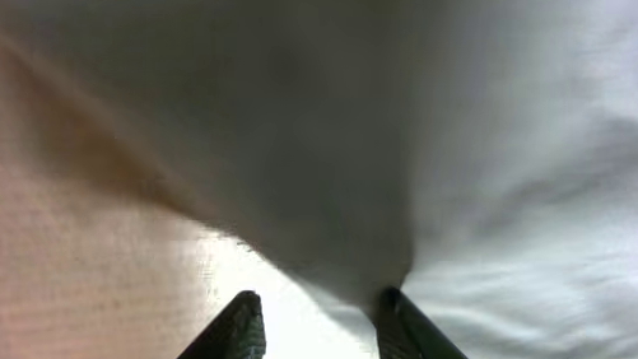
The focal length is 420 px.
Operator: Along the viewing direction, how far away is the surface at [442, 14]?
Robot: about 9.9 cm
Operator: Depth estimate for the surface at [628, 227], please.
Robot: about 14.9 cm
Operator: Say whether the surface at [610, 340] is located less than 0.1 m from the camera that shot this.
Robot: no
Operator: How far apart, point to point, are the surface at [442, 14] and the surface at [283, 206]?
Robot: about 6.3 cm
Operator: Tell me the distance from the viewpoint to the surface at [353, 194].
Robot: about 11.5 cm
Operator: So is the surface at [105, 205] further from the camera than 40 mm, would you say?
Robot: yes
